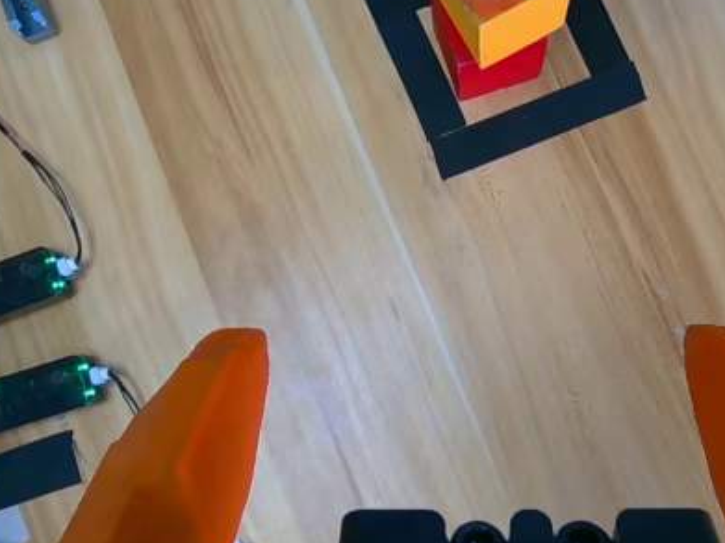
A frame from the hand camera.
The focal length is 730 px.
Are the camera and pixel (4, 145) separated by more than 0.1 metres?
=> yes
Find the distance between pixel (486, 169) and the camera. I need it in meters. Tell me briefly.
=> Estimated at 0.334 metres.
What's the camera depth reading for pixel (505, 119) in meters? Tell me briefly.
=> 0.336 metres from the camera.
